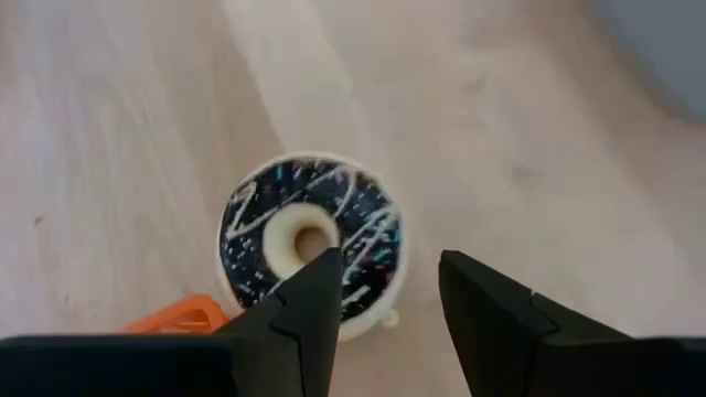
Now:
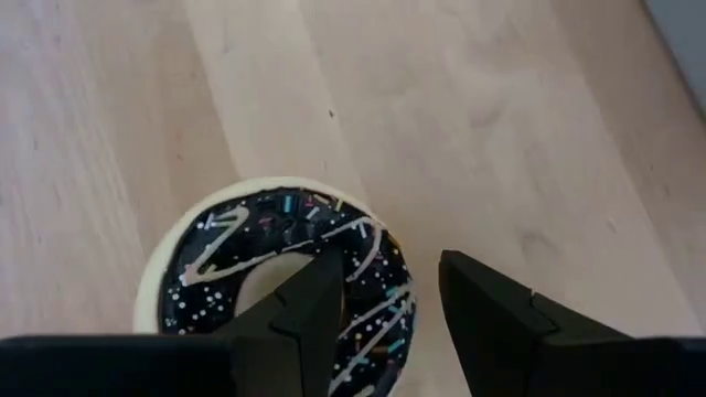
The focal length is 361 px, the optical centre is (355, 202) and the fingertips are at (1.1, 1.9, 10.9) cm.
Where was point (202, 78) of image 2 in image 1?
[249, 81]
